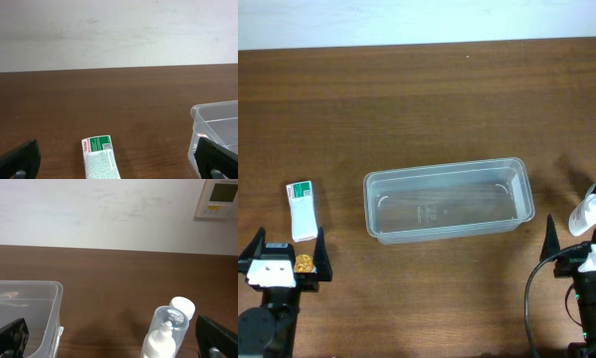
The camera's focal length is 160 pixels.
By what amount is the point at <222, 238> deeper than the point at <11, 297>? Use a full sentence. The extra depth of the point at <222, 238> over the point at <11, 297> is 0.398 m.
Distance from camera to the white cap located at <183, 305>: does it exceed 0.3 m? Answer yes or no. no
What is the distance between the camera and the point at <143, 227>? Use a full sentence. Measured from the camera, the point at <143, 227> is 0.601 m away.
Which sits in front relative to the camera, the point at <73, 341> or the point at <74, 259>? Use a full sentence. In the comparison between the point at <73, 341> and the point at <74, 259>, the closer to the camera is the point at <73, 341>.
